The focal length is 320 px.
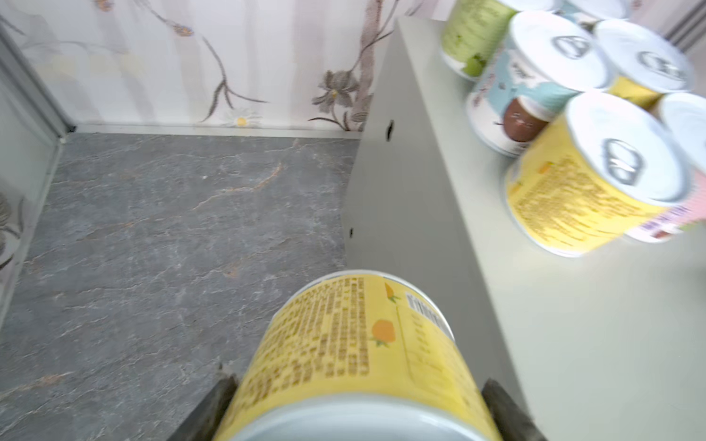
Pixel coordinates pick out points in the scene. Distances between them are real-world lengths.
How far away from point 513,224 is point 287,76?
521 millimetres

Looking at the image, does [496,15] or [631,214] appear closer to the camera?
[631,214]

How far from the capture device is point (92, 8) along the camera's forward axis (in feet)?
1.48

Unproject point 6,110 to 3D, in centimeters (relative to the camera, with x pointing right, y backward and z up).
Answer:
(-52.8, -48.6, 15.7)

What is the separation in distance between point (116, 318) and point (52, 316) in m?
0.08

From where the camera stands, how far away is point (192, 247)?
0.51 m

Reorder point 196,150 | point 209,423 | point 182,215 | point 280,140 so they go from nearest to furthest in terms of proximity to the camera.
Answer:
point 209,423
point 182,215
point 196,150
point 280,140

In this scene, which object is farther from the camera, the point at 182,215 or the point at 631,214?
the point at 182,215

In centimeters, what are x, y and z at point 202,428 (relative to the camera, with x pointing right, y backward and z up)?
(-3.5, -7.5, -4.5)

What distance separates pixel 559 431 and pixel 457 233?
108 millimetres

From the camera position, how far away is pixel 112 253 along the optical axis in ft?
1.59

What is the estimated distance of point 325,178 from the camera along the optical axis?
626 millimetres

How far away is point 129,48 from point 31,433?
1.658 ft

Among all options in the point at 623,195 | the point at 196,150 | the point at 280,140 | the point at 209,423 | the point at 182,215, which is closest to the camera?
the point at 209,423

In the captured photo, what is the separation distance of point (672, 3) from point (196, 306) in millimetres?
1008

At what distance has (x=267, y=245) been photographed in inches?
21.19

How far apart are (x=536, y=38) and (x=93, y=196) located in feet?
2.07

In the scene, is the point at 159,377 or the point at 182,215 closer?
the point at 159,377

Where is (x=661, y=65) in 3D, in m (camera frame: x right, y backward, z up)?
(0.220, -0.219, 0.104)

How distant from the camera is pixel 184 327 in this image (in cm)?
45.7

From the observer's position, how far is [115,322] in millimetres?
444

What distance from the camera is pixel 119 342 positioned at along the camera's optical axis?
434 millimetres

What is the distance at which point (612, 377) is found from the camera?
0.17 meters
